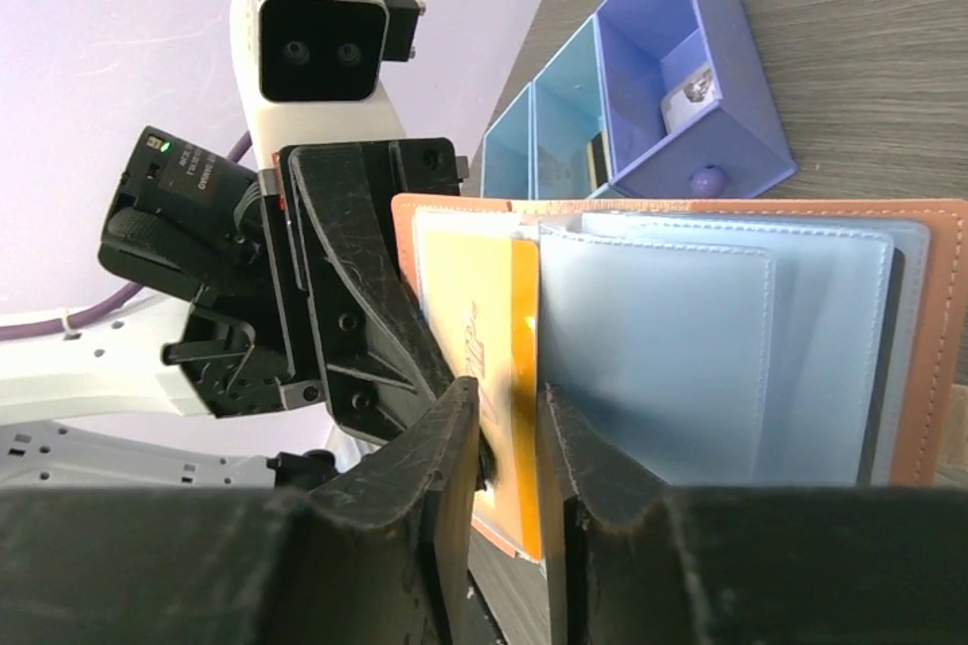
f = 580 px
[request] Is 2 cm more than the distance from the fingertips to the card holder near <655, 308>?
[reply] nope
